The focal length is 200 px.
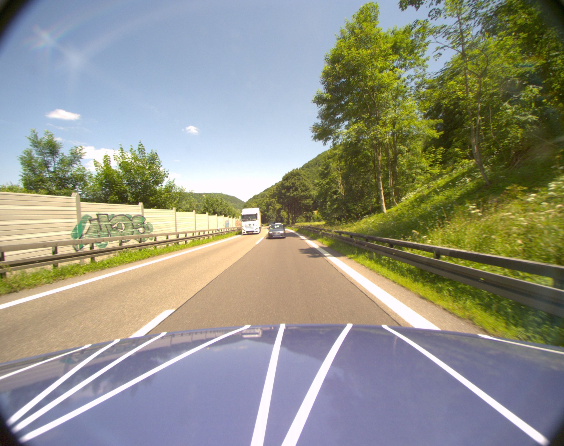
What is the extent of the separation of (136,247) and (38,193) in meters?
5.69

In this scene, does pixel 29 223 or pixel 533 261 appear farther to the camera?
pixel 29 223

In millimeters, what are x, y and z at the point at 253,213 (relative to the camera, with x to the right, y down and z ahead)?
(-4370, -1712, 29227)

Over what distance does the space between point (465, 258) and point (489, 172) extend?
9405 millimetres

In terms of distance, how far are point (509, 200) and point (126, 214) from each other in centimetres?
1678

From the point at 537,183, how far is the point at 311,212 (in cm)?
4395

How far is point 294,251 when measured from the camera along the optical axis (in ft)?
35.5

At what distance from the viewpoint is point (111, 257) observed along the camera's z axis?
849cm

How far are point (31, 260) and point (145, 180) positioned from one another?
8.67 m

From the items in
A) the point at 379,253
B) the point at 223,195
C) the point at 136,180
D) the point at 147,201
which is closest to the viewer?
the point at 379,253

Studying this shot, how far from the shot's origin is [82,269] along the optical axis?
23.9 ft

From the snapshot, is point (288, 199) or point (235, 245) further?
point (288, 199)

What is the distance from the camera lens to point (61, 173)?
10839 mm

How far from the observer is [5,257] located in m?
5.42

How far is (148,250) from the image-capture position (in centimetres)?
1056

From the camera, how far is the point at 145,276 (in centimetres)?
682

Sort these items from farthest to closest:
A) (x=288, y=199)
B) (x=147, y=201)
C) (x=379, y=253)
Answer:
1. (x=288, y=199)
2. (x=147, y=201)
3. (x=379, y=253)

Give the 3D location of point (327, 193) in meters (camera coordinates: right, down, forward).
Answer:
(8.95, -6.36, 39.64)

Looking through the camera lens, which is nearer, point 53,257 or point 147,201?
point 53,257

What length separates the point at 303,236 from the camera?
2053cm

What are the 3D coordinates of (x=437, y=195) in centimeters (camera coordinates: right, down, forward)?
(956, -184, 1229)

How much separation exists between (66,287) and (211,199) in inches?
1332

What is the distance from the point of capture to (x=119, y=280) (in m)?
6.49
